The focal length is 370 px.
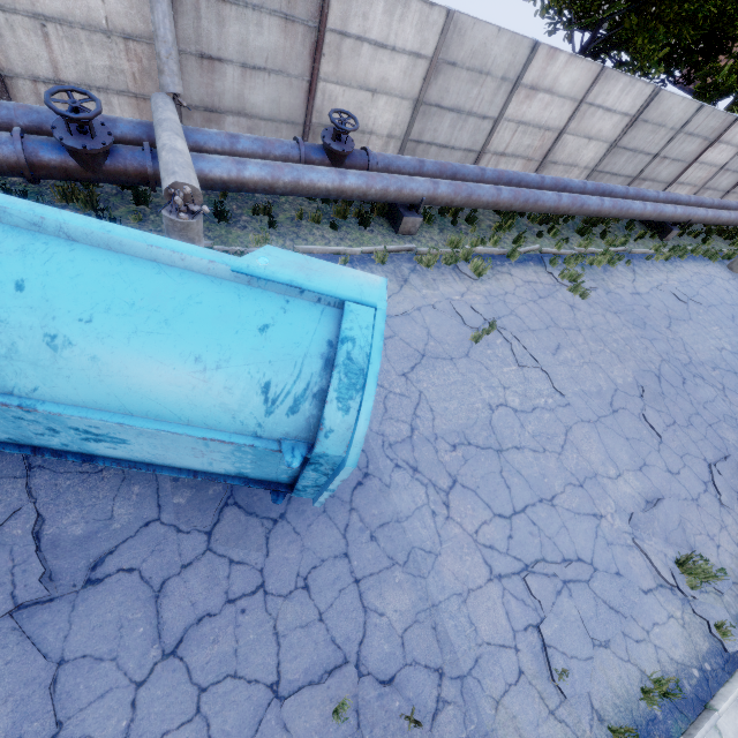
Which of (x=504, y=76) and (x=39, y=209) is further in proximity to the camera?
(x=504, y=76)

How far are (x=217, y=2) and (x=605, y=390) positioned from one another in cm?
1091

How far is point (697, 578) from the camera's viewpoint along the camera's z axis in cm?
594

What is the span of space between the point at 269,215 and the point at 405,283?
10.9ft

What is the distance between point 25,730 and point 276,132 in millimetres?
10707

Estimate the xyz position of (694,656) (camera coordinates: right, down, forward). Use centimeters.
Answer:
(456, 403, 517)

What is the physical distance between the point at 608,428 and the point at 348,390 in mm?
6732

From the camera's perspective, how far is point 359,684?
153 inches

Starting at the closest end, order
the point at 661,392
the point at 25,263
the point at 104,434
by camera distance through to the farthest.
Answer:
the point at 25,263
the point at 104,434
the point at 661,392

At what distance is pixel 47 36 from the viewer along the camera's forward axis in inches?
255

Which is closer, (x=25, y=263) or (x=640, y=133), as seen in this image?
(x=25, y=263)

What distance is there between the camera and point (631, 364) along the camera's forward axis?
29.3 ft

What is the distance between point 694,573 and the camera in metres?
5.77

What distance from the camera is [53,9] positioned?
625 centimetres

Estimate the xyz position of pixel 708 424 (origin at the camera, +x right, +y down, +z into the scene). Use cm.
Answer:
(778, 128, 845)

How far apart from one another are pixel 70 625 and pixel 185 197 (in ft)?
17.1

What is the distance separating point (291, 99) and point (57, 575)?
981 cm

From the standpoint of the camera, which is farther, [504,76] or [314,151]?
[504,76]

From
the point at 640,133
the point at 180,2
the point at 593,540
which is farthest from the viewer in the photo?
the point at 640,133

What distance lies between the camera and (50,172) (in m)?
5.56

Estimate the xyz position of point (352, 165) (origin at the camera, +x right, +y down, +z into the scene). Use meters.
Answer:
(-0.38, -4.57, 8.28)

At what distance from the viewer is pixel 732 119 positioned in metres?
14.7

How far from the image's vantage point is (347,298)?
3119 millimetres
